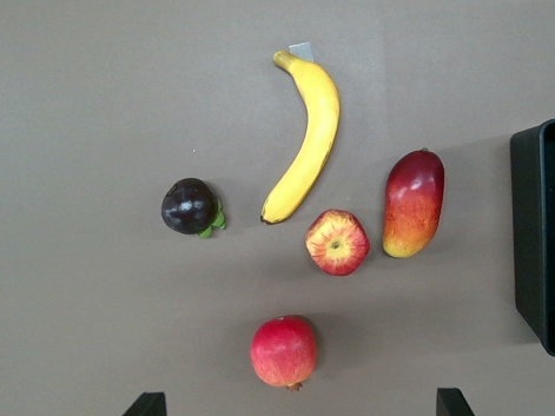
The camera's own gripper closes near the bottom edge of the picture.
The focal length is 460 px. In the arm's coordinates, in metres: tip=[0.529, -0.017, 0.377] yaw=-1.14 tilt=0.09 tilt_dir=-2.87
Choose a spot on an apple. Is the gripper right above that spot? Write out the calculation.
Apple: at (336, 237)
Spot straight below the gripper: (328, 233)
Error right in the picture ≈ 0.008 m
Error up in the picture ≈ -0.004 m
Picture right, in the arm's axes = (cos(yaw), sin(yaw)) = (cos(-1.14), sin(-1.14)) = (0.418, -0.909)
Picture up, in the arm's axes = (-sin(yaw), cos(yaw)) = (0.909, 0.418)
Move = error right × picture right + error up × picture up = 0.008 × (0.418, -0.909) + (-0.004) × (0.909, 0.418) = (0.000, -0.009) m
Goal = tip + move = (0.529, -0.017) + (0.000, -0.009) = (0.529, -0.026) m
Distance to move = √(0.000² + (-0.009)²) = 0.009 m
Lined up (within 0.02 m)? 0.009 < 0.02, so yes
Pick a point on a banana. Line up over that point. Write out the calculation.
Banana: at (315, 86)
Spot straight below the gripper: (328, 233)
Error right in the picture ≈ -0.012 m
Error up in the picture ≈ 0.154 m
Picture right, in the arm's axes = (cos(yaw), sin(yaw)) = (cos(-1.14), sin(-1.14)) = (0.418, -0.909)
Picture up, in the arm's axes = (-sin(yaw), cos(yaw)) = (0.909, 0.418)
Move = error right × picture right + error up × picture up = -0.012 × (0.418, -0.909) + 0.154 × (0.909, 0.418) = (0.135, 0.075) m
Goal = tip + move = (0.529, -0.017) + (0.135, 0.075) = (0.664, 0.058) m
Distance to move = √(0.135² + 0.075²) = 0.154 m
Lined up before the move (within 0.02 m)? 0.154 ≥ 0.02, so no
